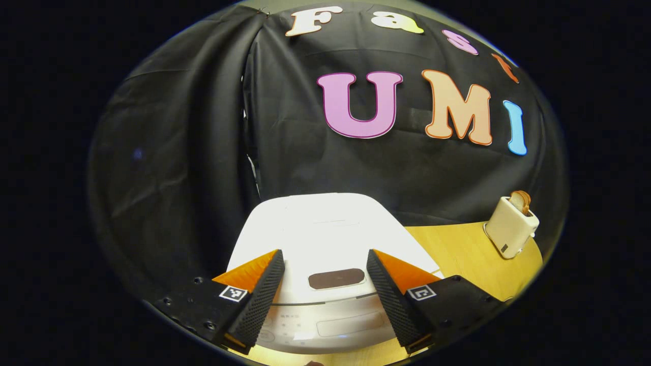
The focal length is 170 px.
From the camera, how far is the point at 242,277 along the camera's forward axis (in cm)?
8.8

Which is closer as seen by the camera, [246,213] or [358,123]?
[358,123]

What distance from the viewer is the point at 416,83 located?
0.368 m

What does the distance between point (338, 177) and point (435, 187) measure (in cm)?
37.7

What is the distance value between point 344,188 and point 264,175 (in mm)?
313

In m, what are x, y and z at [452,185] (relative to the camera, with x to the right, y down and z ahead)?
(0.492, -0.002, 0.486)

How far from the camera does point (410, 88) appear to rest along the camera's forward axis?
385 millimetres

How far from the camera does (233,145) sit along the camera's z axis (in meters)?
0.472

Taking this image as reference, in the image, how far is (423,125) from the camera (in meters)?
0.430

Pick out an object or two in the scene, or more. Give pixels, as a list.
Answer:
- rice cooker [325, 254]
- lid [315, 223]

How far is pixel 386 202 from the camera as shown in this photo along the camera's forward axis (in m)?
0.605

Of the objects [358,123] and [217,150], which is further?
[358,123]

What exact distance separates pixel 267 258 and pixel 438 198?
642 millimetres

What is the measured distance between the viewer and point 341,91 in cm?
47.0

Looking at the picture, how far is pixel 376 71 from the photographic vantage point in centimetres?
39.4

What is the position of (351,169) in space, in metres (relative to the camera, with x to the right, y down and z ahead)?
(0.096, -0.071, 0.579)

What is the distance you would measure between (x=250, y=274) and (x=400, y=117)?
0.566 metres
